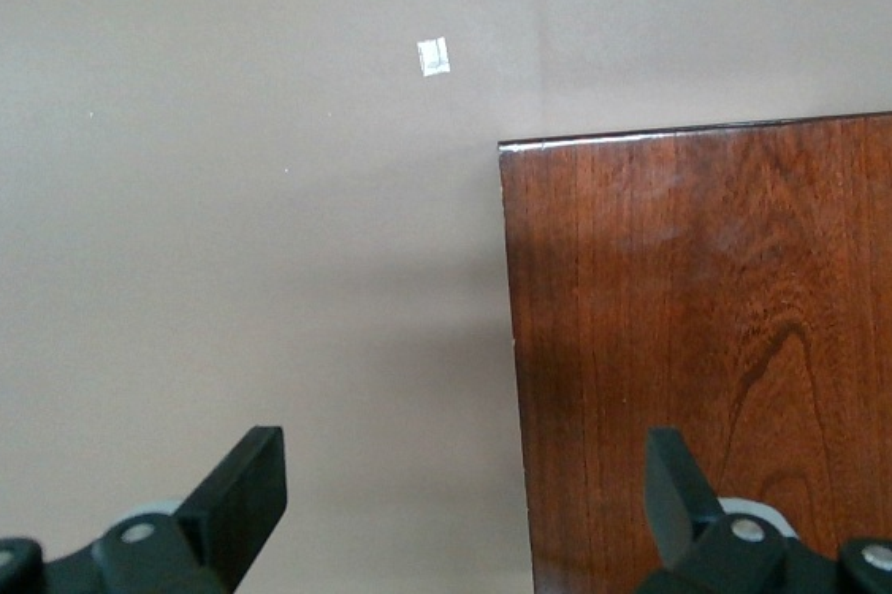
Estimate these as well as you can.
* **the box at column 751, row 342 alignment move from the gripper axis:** right by 0.152 m and down by 0.023 m
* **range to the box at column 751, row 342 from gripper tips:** 0.237 m
